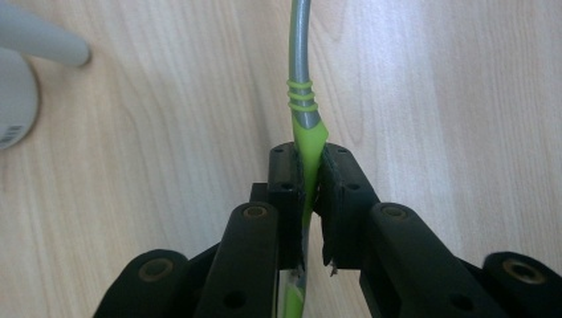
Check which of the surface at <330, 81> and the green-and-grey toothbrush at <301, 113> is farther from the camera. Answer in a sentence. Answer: It would be the surface at <330, 81>.
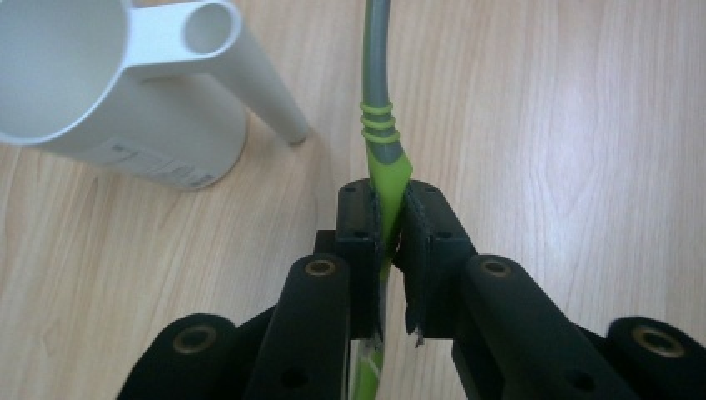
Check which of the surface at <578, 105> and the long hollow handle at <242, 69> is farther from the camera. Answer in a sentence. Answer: It would be the surface at <578, 105>.
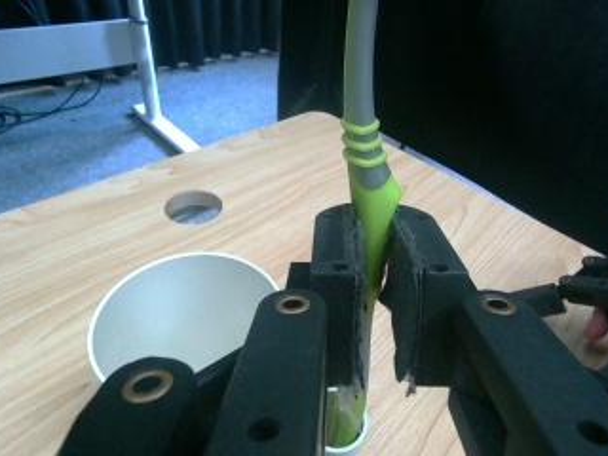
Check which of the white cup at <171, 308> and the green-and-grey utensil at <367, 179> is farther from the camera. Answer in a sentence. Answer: It would be the white cup.
